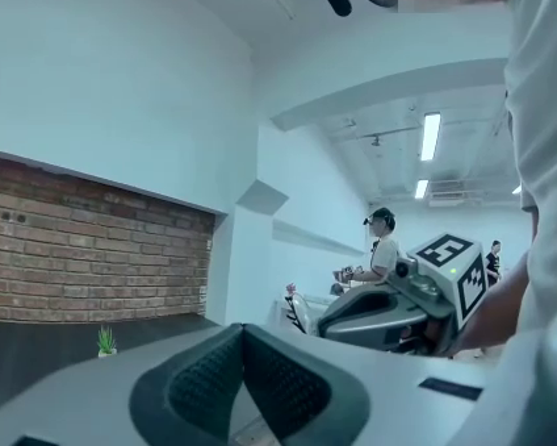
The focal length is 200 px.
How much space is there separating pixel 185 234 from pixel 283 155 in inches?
34.63

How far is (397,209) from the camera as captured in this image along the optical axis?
506.1 centimetres

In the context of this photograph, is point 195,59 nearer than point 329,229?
Yes

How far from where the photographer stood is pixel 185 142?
97.2 cm

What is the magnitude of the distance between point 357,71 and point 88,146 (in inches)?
58.06

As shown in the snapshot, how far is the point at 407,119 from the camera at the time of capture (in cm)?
256.3

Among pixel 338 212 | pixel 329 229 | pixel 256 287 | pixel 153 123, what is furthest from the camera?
pixel 338 212

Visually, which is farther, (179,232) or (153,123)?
(179,232)

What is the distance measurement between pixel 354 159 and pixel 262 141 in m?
3.007

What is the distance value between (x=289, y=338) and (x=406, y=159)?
4.477 m

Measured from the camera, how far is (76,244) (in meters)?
0.595

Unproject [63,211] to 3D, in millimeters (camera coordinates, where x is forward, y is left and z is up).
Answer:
(549, 911, 57)

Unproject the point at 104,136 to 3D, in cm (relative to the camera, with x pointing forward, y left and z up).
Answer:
(60.8, 72.8, 38.8)

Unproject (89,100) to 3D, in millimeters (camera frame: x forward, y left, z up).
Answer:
(534, 781, 549)

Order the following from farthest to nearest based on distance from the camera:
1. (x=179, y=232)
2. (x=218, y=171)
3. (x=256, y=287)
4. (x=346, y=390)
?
1. (x=256, y=287)
2. (x=218, y=171)
3. (x=179, y=232)
4. (x=346, y=390)

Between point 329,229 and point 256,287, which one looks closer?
point 256,287

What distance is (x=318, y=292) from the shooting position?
9.406ft

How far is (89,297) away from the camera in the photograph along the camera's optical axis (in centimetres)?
62.1

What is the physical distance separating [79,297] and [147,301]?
1.166ft

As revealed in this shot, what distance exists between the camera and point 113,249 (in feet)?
2.434

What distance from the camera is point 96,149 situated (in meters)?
0.584

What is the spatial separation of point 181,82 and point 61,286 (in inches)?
49.76

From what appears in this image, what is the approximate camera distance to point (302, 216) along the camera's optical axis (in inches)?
84.06
